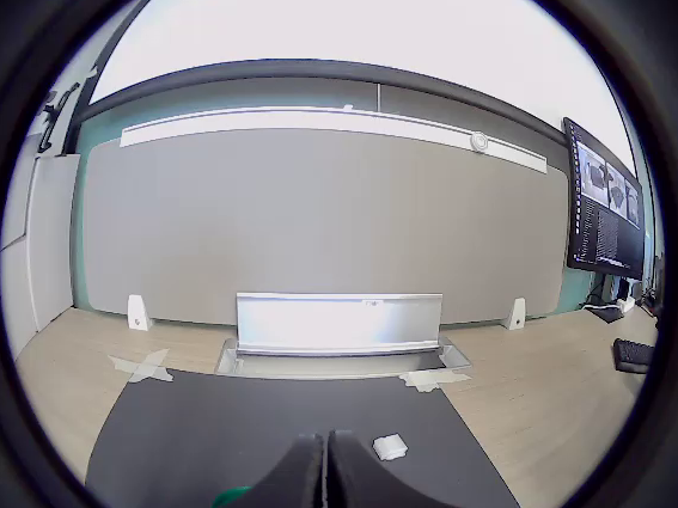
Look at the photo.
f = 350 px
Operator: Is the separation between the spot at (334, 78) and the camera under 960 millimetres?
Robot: yes
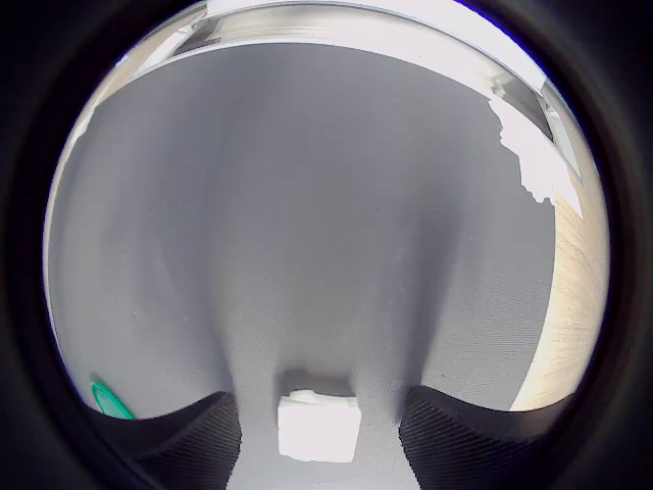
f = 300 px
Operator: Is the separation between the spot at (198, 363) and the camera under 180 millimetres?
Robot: yes
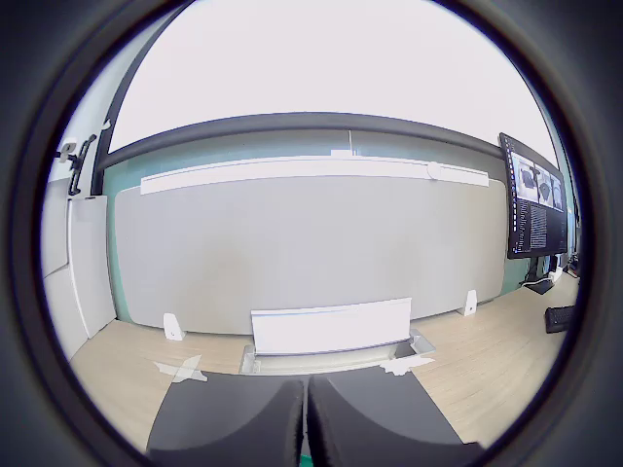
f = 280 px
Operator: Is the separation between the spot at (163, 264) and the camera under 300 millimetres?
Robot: no
